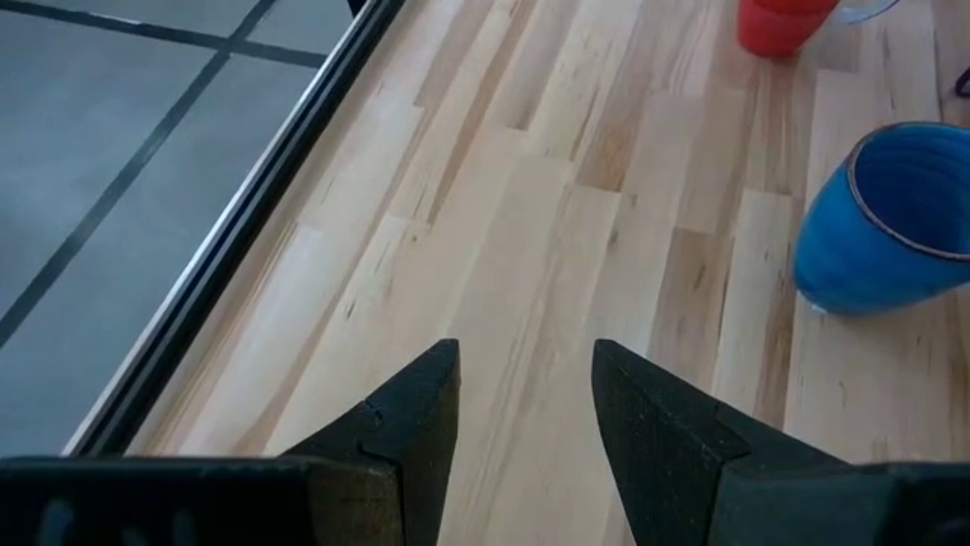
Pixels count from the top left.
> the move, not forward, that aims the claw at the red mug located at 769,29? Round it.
22 cm to the right, then 11 cm up
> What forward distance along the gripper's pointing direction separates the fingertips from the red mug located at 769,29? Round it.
36 cm
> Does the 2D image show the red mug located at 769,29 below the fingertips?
no
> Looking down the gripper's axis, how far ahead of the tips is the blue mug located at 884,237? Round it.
14 cm
